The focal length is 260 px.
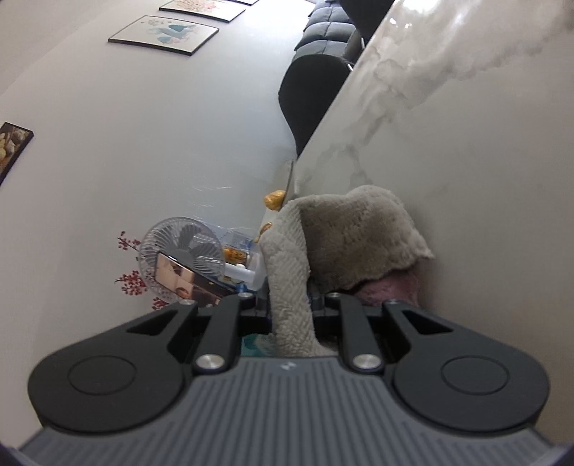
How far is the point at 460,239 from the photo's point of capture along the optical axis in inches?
4.33

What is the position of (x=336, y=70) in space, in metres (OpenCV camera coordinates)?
(0.184, -0.569, 0.885)

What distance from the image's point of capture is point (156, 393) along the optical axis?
0.04m

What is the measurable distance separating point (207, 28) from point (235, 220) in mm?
1599

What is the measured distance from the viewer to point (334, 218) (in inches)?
4.98

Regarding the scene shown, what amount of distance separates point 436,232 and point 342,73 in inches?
37.01

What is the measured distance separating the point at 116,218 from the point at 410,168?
91.3 cm

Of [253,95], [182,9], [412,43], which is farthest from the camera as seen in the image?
[182,9]

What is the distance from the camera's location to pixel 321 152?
410mm

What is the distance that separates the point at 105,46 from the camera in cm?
112.7

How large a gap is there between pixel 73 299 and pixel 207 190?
0.63 meters

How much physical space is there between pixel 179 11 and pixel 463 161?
97.80 inches

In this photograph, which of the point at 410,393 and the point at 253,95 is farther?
the point at 253,95

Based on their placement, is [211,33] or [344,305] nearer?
[344,305]

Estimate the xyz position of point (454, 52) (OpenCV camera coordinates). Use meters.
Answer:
(0.119, -0.120, 0.134)

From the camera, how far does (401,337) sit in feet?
0.21

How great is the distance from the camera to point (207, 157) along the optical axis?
1045mm

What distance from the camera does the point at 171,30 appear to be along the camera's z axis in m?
1.40

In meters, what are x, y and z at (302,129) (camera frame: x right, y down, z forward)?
(0.066, -0.402, 1.138)

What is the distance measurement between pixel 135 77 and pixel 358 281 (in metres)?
1.52

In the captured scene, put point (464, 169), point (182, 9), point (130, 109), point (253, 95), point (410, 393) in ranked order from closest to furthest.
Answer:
point (410, 393) → point (464, 169) → point (130, 109) → point (253, 95) → point (182, 9)

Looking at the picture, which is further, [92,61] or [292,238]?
[92,61]

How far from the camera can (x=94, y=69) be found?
3.360 feet
